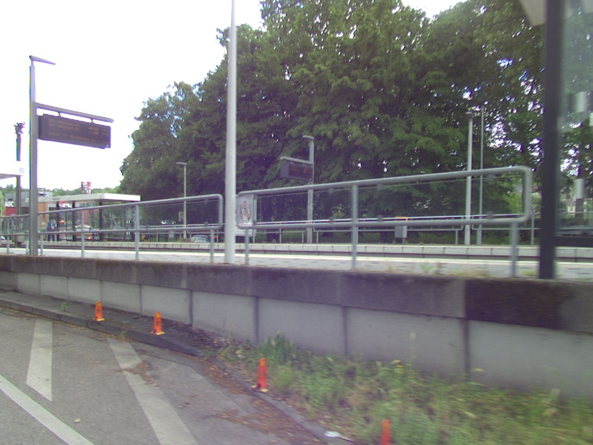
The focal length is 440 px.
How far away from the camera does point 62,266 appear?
25.9ft

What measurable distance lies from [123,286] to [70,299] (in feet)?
5.88

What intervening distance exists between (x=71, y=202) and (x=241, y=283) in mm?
24028

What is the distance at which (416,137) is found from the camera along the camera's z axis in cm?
2332

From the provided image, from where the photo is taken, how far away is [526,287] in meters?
3.59

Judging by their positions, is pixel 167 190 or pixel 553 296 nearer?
pixel 553 296

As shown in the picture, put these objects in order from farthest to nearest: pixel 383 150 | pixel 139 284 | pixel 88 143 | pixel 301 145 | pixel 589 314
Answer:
pixel 301 145 → pixel 383 150 → pixel 88 143 → pixel 139 284 → pixel 589 314

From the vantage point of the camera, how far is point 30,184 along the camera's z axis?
9099 mm

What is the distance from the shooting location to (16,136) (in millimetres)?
22415

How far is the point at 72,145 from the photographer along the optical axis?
1008 cm

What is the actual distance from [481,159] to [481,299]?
23.3m

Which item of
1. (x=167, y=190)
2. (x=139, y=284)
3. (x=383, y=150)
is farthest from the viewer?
(x=167, y=190)

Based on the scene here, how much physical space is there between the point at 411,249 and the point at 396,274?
947 centimetres

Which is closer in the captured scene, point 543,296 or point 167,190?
point 543,296

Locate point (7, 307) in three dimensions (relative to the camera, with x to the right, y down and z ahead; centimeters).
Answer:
(-577, 166, 829)

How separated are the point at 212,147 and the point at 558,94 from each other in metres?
32.4

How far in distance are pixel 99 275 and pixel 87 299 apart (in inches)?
25.6

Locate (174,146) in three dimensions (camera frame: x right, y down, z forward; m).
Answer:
(-11.43, -6.90, 40.56)

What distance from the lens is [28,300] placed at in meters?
8.52

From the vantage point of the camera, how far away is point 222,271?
5469 millimetres

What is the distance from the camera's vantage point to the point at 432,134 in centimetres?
2410

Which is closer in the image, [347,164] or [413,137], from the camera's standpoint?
[413,137]

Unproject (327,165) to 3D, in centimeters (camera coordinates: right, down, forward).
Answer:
(183, -334, 2714)
